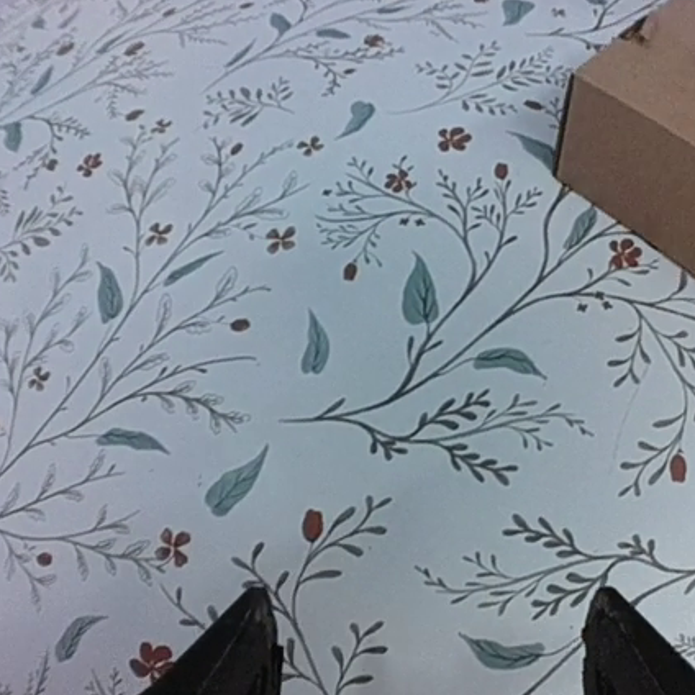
Q1. The cardboard seen at (661,145): does the gripper go up or down in its camera picture to point straight at it?
A) down B) up
A1. B

Q2. Give me the depth of the cardboard seen at (661,145).
A) 77 cm B) 18 cm C) 38 cm
A2. B

Q3. Sighting down the gripper, is the flowered table cloth seen at (272,317) within 4 cm of that line?
A) Yes B) No
A3. B

Q4. What's the along-axis gap between the gripper tips and the flowered table cloth seen at (272,317)?
A) 62 cm B) 23 cm C) 14 cm D) 38 cm
A4. C

Q5. side-to-side offset of the cardboard seen at (661,145) from fingertips
A) 8 cm to the right B) 8 cm to the left
A5. A

